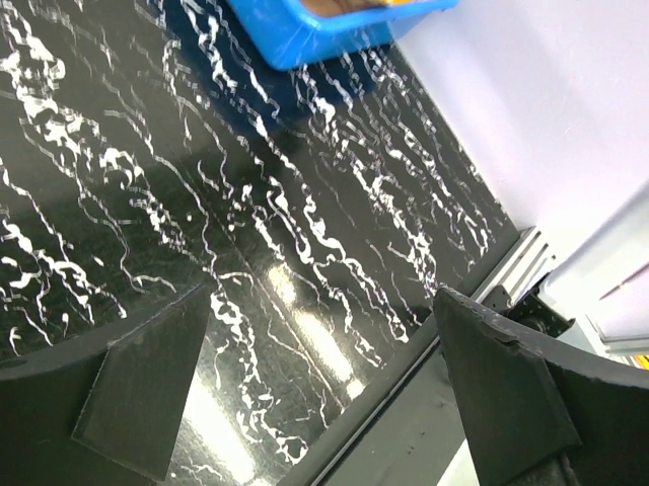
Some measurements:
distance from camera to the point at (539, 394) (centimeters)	7.8
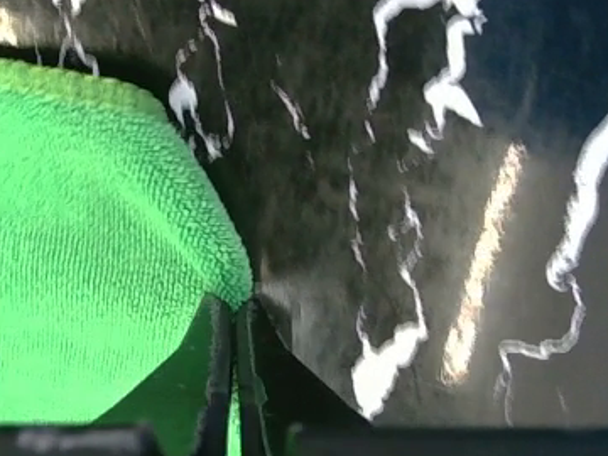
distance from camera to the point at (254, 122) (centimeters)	14.3
